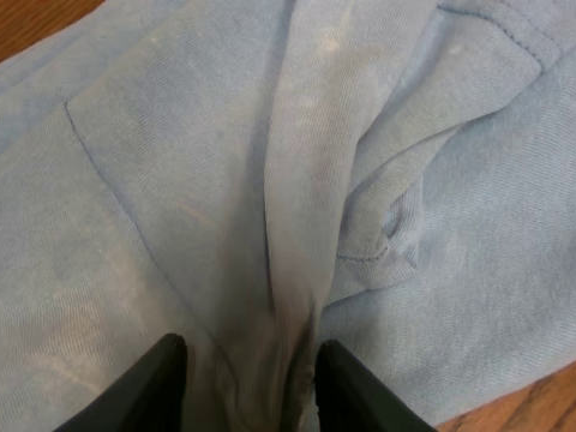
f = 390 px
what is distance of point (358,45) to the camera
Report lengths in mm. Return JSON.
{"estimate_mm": 128}
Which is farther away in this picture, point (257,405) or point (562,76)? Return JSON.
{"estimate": "point (562,76)"}
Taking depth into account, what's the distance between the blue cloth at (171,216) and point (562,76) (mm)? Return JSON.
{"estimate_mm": 133}
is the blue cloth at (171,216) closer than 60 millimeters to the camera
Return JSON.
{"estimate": false}
